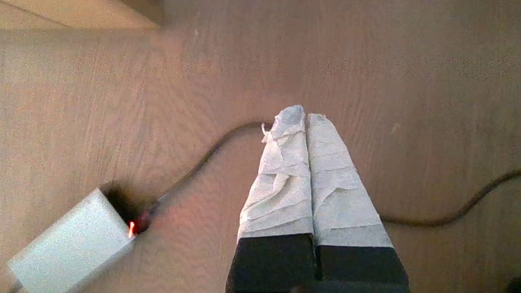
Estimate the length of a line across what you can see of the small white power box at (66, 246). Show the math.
Physical size: about 11.0 cm
Opposite edges: (50, 226), (91, 277)
Size in the image = sqrt((91 - 50)^2 + (277 - 226)^2) = 65 px
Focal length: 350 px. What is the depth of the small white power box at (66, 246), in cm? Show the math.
Distance = focal length * physical size / size in the image = 350 * 11.0 / 65 = 59.2 cm
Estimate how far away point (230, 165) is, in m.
0.591
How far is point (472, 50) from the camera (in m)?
0.553
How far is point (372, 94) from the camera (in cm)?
56.9
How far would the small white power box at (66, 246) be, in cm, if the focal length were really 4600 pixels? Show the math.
Distance = focal length * physical size / size in the image = 4600 * 11.0 / 65 = 778.5 cm
